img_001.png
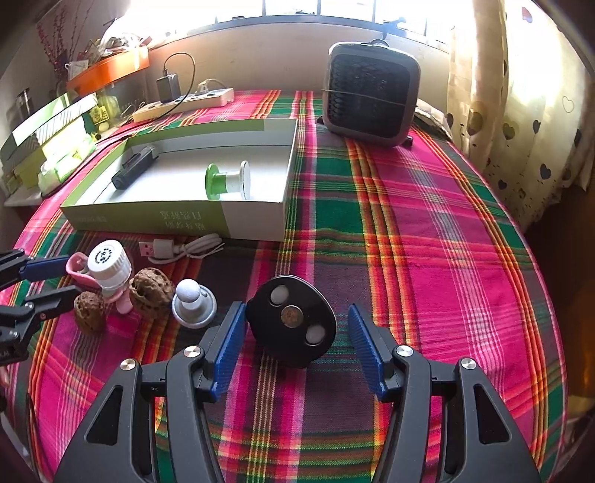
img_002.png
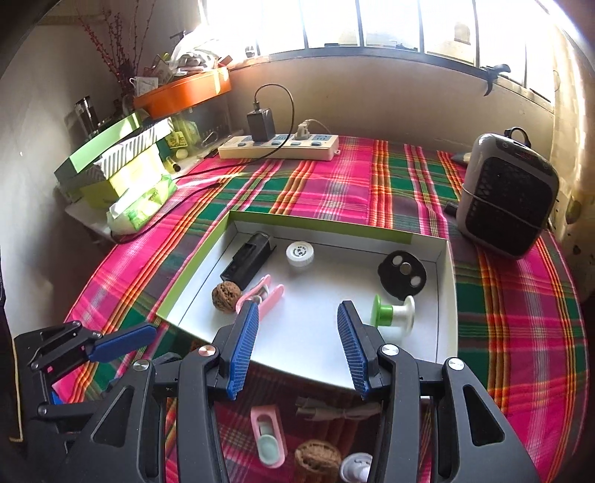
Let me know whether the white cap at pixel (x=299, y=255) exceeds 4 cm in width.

no

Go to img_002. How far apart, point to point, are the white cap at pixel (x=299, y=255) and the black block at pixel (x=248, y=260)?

5.1 cm

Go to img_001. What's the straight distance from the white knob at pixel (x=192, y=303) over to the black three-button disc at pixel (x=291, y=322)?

5.2 cm

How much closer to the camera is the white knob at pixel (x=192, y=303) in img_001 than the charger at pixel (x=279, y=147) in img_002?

28.7 cm

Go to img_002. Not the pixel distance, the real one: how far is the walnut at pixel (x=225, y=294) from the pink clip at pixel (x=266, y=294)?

3.7 cm

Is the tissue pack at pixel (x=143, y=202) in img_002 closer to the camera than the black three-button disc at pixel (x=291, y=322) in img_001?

no

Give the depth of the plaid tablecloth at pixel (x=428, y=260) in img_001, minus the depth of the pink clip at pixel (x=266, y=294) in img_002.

-5.2 cm

